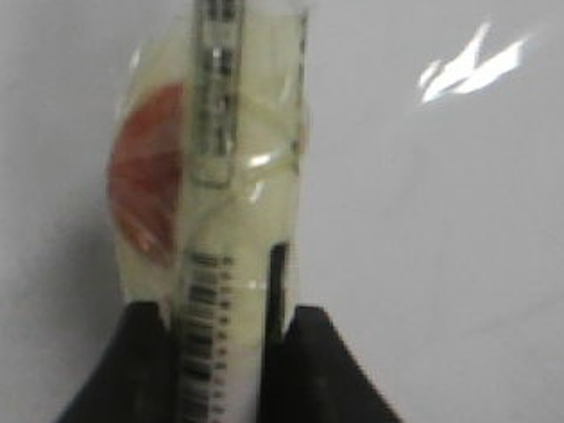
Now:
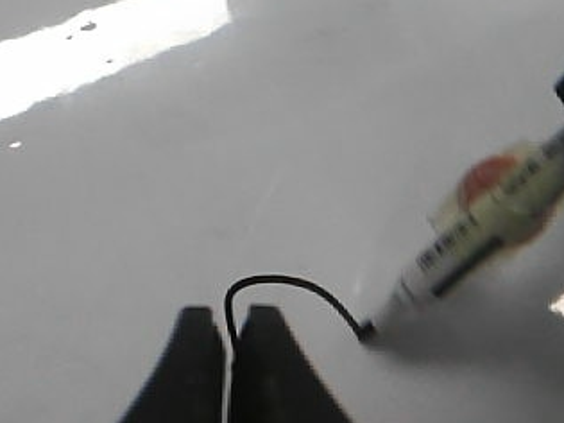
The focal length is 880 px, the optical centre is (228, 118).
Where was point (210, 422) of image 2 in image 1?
on the gripper
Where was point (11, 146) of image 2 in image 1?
out of view
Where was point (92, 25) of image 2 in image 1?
out of view
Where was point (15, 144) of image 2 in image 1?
out of view
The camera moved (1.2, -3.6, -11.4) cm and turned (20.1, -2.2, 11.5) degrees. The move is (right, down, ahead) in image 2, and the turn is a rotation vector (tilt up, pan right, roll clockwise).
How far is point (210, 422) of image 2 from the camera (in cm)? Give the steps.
In image 1: it moves with the camera, so can't triangulate
Depth by eye: about 8.4 cm
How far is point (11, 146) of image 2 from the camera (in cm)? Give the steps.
In image 1: out of view, so can't triangulate
Depth by eye: about 29.2 cm
